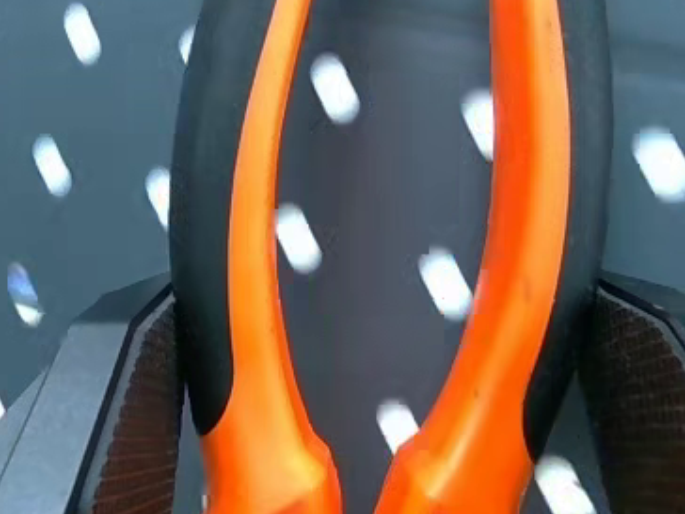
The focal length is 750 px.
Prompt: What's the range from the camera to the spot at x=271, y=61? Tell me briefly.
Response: From the viewpoint of this photo, the spot at x=271, y=61 is 8.2 cm away.

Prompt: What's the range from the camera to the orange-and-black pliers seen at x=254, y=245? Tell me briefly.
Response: From the viewpoint of this photo, the orange-and-black pliers seen at x=254, y=245 is 8.2 cm away.

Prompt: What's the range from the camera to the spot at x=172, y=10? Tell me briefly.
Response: From the viewpoint of this photo, the spot at x=172, y=10 is 12.0 cm away.

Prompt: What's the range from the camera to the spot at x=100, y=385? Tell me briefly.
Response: From the viewpoint of this photo, the spot at x=100, y=385 is 6.9 cm away.

